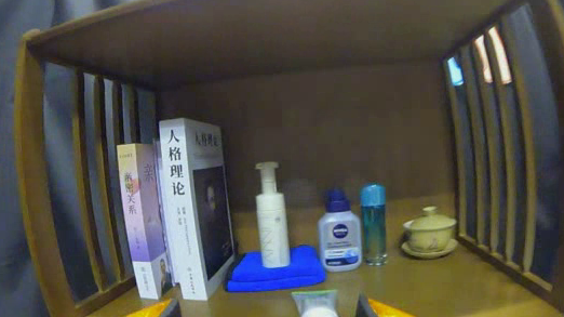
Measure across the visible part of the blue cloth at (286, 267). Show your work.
Real span ≈ 12.7 cm
Edges: (232, 275), (321, 263)
Span in pixels = √((321 - 232)² + (275 - 263)²) = 90 px
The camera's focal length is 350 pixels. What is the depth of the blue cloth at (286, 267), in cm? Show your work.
Depth = focal length × real span / span in pixels = 350 × 12.7 / 90 = 49.4 cm
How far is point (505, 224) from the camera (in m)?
0.390
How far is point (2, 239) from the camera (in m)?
0.696
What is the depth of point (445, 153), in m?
0.574
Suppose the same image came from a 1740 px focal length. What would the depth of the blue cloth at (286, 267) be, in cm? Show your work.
Depth = focal length × real span / span in pixels = 1740 × 12.7 / 90 = 245.5 cm
